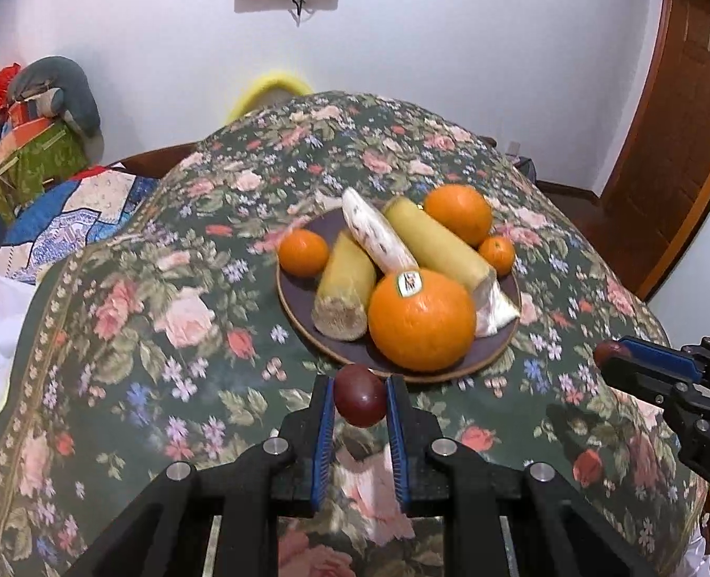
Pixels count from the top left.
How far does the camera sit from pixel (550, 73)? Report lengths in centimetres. About 119.3 centimetres.
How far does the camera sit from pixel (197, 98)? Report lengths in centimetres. About 112.1 centimetres.
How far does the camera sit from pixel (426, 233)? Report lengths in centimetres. About 23.4 centimetres.
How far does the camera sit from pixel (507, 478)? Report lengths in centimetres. About 6.0 centimetres.
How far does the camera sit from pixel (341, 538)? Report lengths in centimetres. About 12.1 centimetres.
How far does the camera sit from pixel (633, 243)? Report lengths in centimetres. About 147.9 centimetres.
